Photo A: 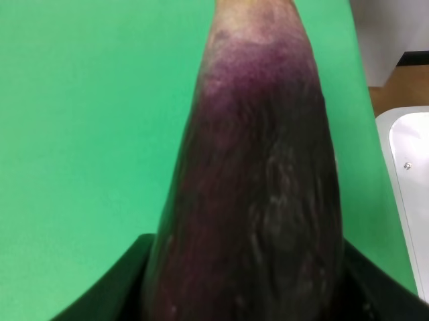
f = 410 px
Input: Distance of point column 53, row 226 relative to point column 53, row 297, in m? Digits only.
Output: 0.056
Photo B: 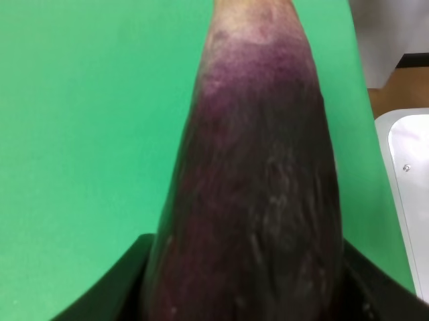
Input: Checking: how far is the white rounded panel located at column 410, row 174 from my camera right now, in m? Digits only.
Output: 0.447
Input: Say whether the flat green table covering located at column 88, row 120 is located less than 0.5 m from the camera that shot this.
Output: yep
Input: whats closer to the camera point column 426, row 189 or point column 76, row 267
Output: point column 76, row 267
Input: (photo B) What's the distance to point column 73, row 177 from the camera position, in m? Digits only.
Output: 0.349
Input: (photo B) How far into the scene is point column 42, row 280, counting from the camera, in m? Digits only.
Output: 0.319
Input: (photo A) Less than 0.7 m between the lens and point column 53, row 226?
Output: yep
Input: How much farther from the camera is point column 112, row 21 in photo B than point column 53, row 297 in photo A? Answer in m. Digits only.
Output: 0.092
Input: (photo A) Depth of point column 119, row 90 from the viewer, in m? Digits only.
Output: 0.378
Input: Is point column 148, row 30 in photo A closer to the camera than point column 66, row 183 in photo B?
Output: nope
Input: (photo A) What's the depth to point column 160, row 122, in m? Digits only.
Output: 0.365
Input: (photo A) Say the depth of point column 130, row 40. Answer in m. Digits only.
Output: 0.397
